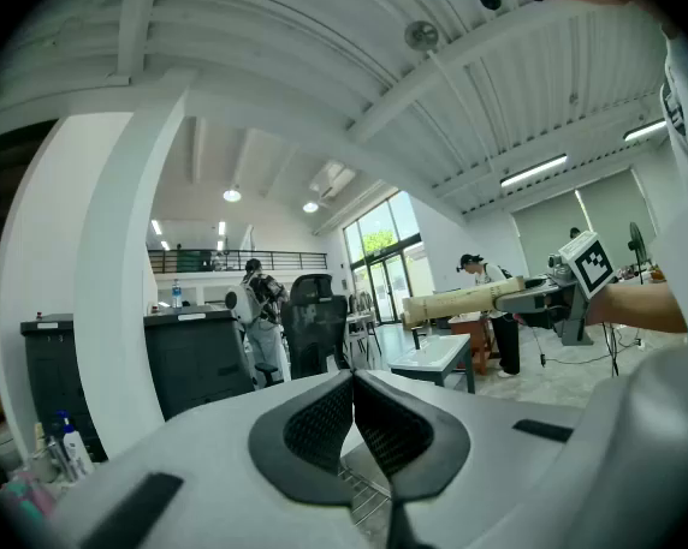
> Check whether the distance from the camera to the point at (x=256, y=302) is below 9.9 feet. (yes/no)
Yes
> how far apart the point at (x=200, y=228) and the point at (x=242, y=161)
Approx. 8.4 feet
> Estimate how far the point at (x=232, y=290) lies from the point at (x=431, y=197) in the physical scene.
Approx. 9.9 feet
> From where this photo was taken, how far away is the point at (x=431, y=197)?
Approx. 8.7 feet
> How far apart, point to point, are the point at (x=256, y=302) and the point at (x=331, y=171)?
Approx. 15.5 feet
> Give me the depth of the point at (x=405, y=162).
Approx. 6.9 feet
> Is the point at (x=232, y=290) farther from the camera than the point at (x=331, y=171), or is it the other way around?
The point at (x=331, y=171)
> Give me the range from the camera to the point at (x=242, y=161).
Approx. 13.8 feet
